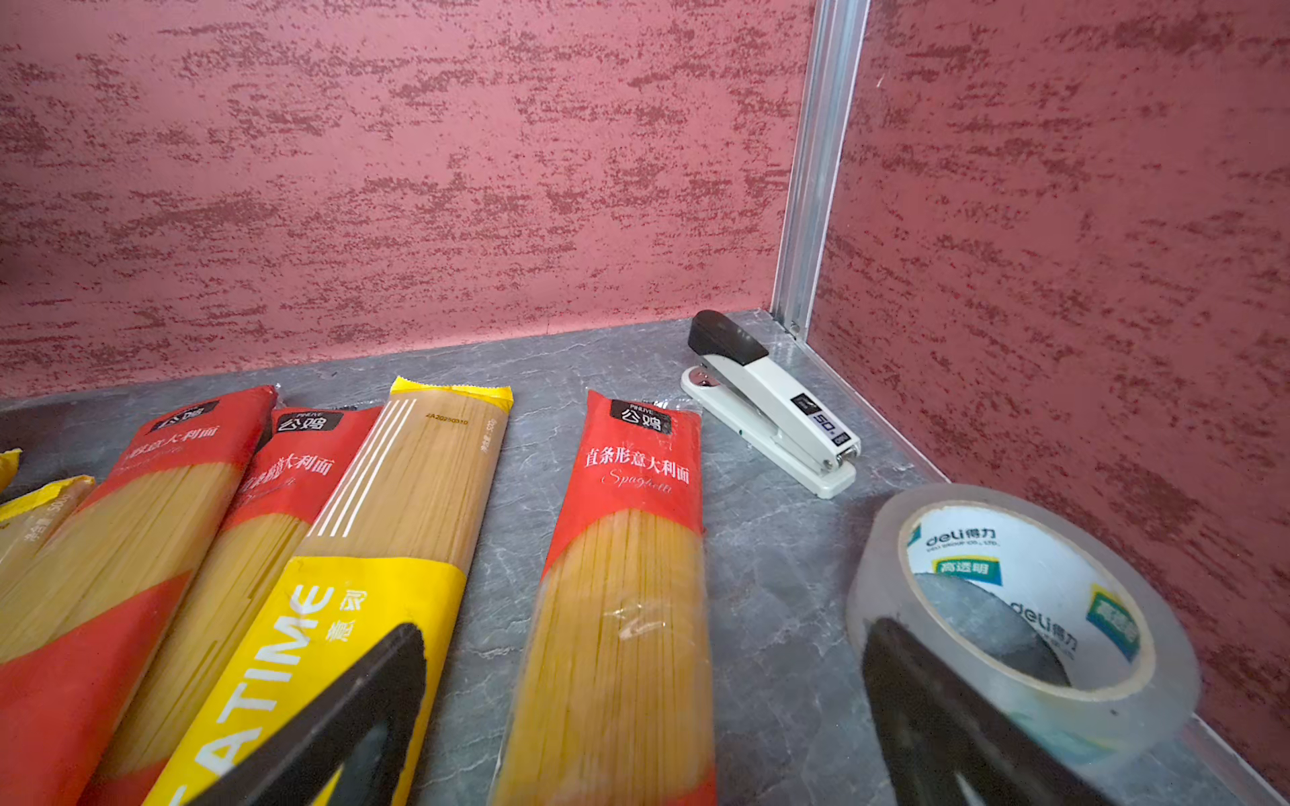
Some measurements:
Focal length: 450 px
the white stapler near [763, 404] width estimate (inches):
2.0
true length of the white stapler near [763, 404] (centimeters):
14.3
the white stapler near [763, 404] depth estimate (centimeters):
30.2
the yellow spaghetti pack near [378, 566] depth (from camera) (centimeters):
21.6
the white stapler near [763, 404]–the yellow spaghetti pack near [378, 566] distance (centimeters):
23.5
